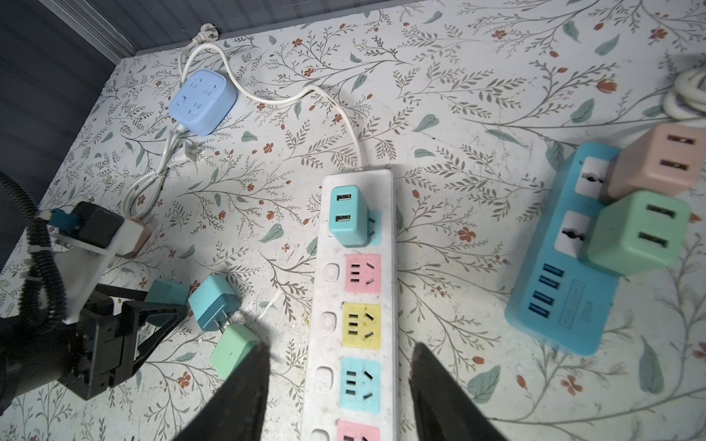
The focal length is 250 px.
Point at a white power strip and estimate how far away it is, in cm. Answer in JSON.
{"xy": [349, 395], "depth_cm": 20.1}
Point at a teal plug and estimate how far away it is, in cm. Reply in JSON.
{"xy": [349, 215], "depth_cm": 20.4}
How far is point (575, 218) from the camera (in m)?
0.195
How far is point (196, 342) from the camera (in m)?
0.291
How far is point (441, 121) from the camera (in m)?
0.292
